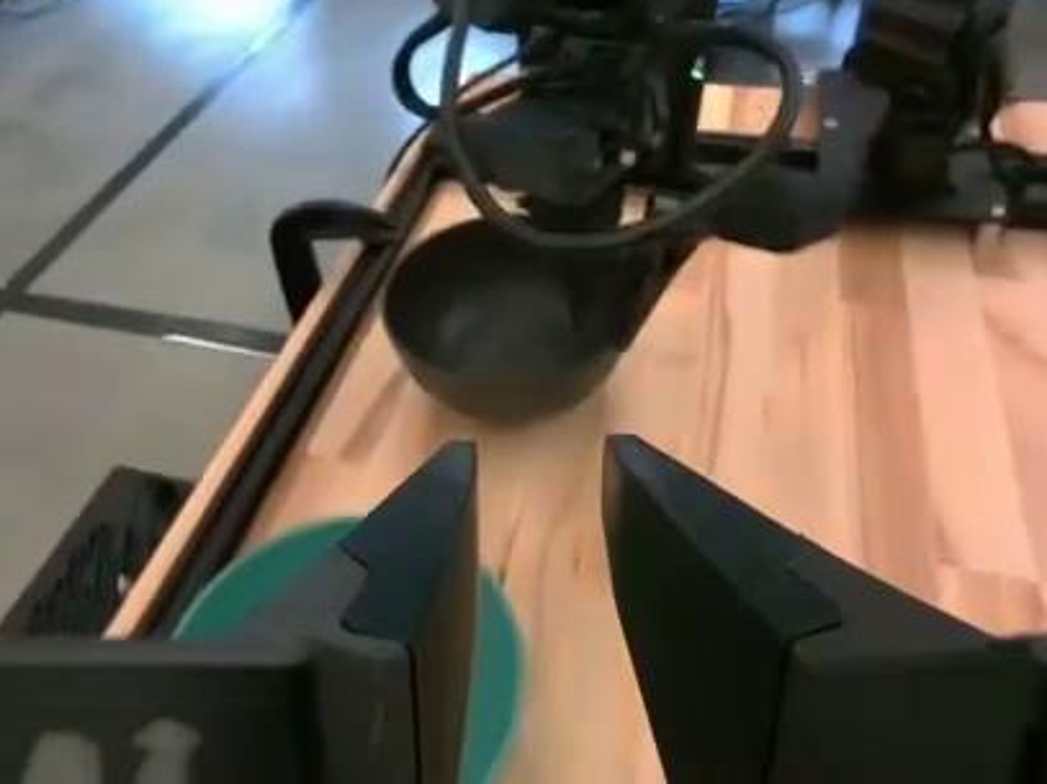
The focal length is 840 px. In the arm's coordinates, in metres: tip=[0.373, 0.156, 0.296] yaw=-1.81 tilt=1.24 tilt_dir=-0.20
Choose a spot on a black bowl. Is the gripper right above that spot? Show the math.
Black bowl: at (513, 322)
Where the gripper would land: below the image
Error right in the image ≈ -0.003 m
Error up in the image ≈ 0.350 m
Image right, in the arm's axes = (cos(yaw), sin(yaw)) = (cos(-1.81), sin(-1.81)) = (-0.237, -0.972)
Image up, in the arm's axes = (-sin(yaw), cos(yaw)) = (0.972, -0.237)
Move = error right × image right + error up × image up = -0.003 × (-0.237, -0.972) + 0.350 × (0.972, -0.237) = (0.341, -0.080) m
New position = tip + move = (0.373, 0.156) + (0.341, -0.080) = (0.714, 0.076) m
Distance to move = √(0.341² + (-0.080)²) = 0.350 m
Lined up (within 0.02 m)? 0.350 ≥ 0.02, so no
